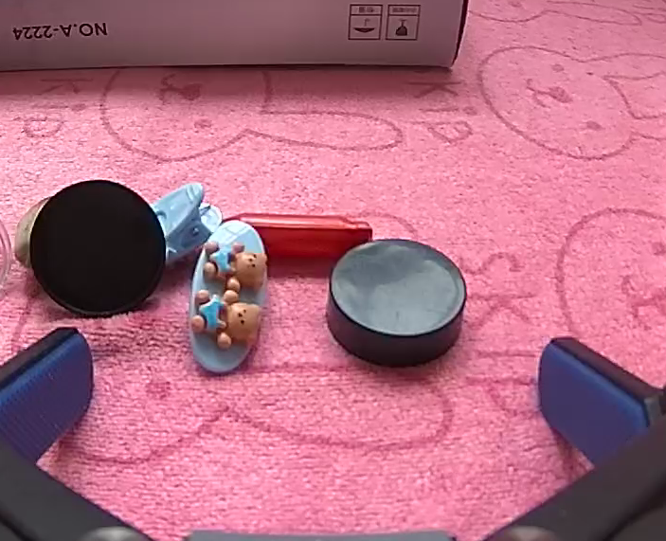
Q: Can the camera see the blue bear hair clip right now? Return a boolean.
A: True
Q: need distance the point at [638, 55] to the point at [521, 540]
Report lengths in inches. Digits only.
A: 11.1
